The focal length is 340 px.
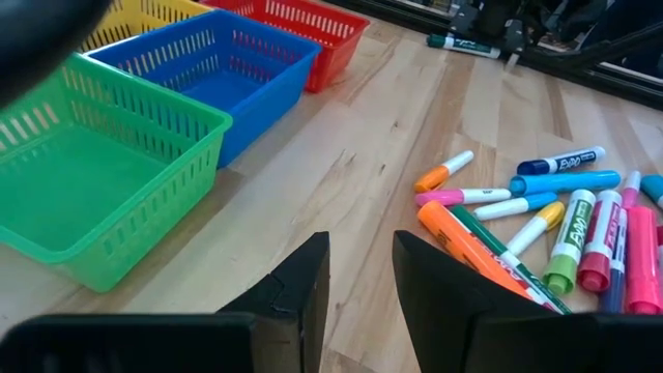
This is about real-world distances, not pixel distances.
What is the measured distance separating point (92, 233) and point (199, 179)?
0.07 metres

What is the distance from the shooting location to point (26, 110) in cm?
21.3

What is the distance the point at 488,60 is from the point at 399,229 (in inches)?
16.65

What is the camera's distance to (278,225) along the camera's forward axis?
0.22m

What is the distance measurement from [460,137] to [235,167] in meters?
0.23

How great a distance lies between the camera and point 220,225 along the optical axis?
0.21 metres

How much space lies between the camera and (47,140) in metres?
0.23

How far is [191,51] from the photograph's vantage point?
300mm

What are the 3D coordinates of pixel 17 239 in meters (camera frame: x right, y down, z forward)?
(-0.116, 0.018, 0.122)

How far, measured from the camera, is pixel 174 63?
0.941ft

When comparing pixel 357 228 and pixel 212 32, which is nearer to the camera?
pixel 357 228

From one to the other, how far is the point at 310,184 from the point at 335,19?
241 mm

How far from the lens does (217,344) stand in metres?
0.04

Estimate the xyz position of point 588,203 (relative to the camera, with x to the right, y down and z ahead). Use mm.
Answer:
(207, 11, 270)

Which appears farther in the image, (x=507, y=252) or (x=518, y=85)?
(x=518, y=85)

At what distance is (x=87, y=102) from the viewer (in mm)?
221

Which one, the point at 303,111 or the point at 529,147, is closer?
the point at 303,111
